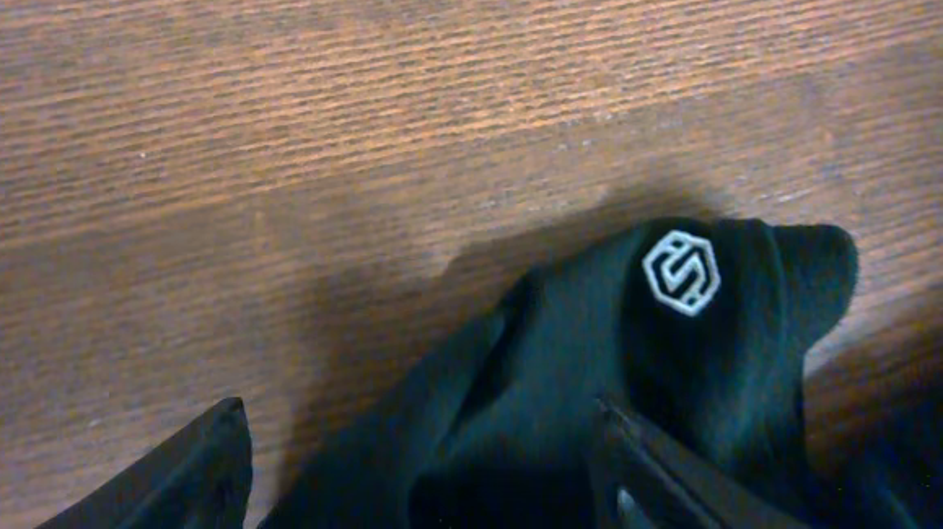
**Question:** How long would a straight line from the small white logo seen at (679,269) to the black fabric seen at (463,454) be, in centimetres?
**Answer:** 6.5

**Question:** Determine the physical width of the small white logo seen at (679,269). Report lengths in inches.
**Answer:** 0.7

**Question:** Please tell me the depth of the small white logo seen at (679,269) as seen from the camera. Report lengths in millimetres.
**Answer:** 121

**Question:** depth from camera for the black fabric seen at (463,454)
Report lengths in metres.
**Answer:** 0.119

